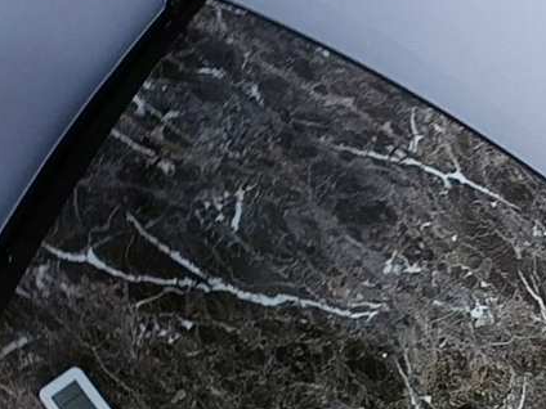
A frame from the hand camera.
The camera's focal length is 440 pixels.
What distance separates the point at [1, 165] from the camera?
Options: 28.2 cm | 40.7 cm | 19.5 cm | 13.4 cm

28.2 cm

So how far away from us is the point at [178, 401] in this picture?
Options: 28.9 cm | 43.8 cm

28.9 cm

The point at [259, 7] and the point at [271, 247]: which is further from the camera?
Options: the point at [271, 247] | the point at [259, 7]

the point at [259, 7]

